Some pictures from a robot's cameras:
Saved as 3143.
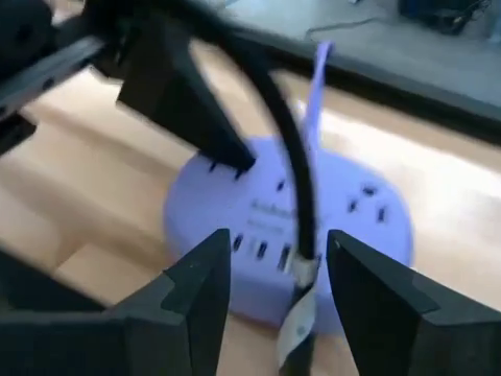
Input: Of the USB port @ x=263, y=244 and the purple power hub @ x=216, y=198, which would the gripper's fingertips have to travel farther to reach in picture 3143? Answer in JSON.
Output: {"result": "purple power hub"}
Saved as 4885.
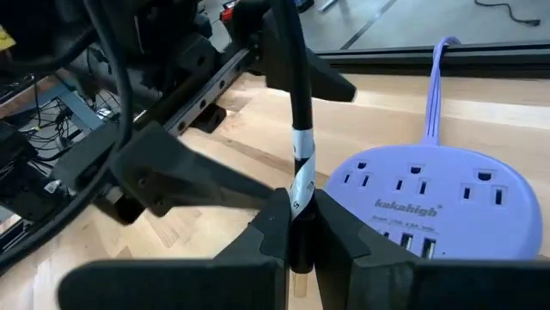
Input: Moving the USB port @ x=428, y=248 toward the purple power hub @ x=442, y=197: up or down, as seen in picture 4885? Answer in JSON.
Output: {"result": "up"}
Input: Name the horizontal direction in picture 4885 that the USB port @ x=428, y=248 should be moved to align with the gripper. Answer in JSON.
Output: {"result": "left"}
